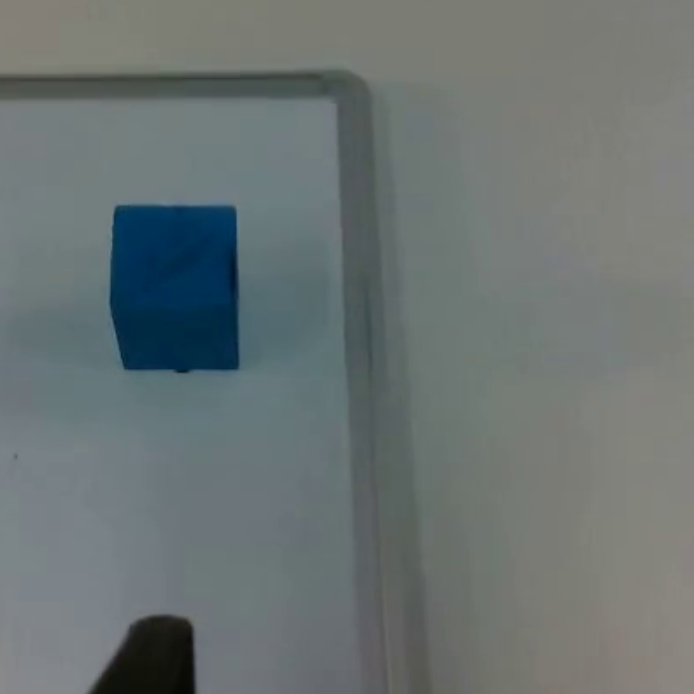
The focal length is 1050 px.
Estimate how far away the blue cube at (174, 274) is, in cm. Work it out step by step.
Physical size ≈ 6.8 cm
Endpoints: (174, 206), (174, 372)
Size in the image = 372 - 206 = 166 px
Distance = focal length × physical size / size in the image = 1050 × 6.8 / 166 = 43.0 cm
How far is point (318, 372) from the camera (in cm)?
43.7
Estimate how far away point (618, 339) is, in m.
0.442
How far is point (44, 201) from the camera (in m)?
0.485
